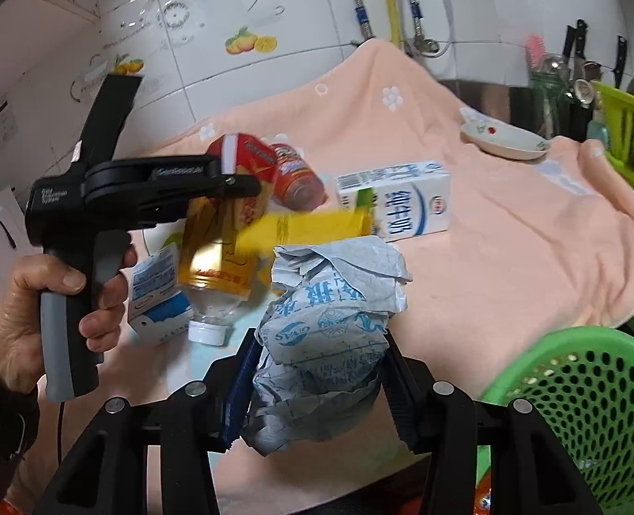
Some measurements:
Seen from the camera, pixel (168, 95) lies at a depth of 42.2 centimeters.
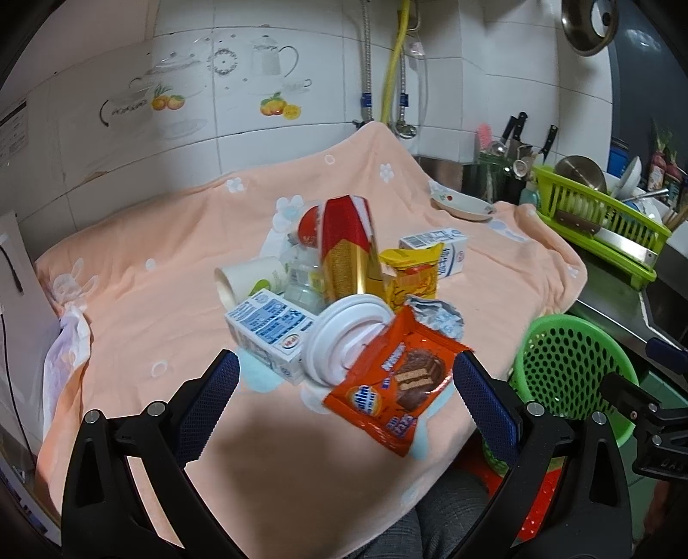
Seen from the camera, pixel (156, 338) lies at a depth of 28.3 centimeters.
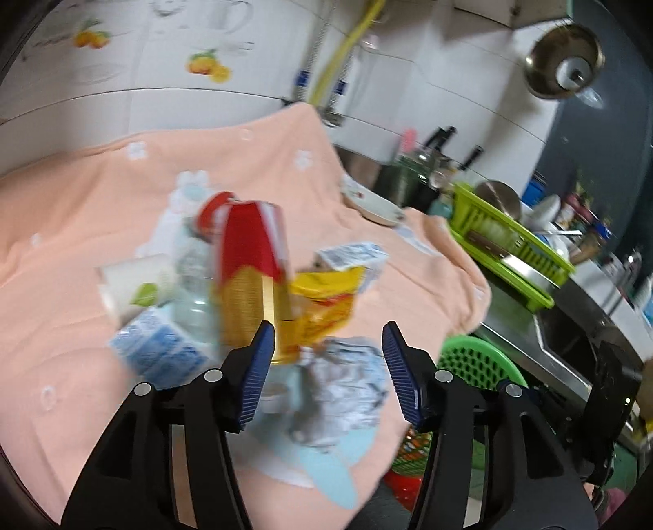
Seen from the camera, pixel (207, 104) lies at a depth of 36.4 centimeters.
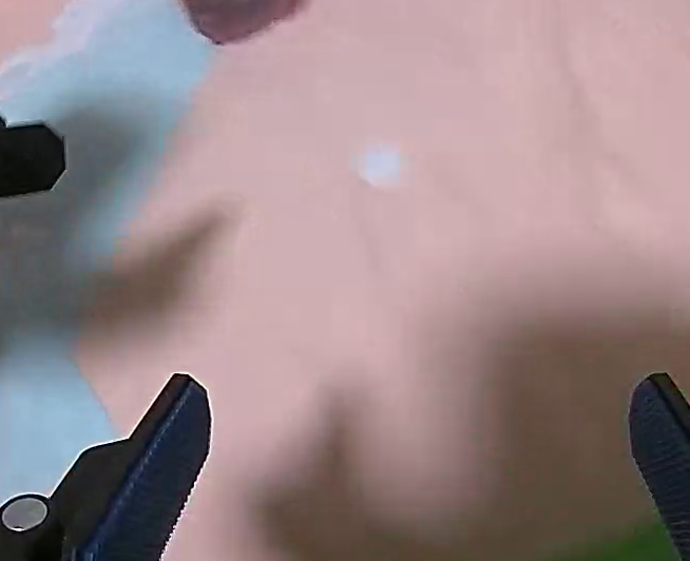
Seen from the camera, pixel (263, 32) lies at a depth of 32.8 centimeters.
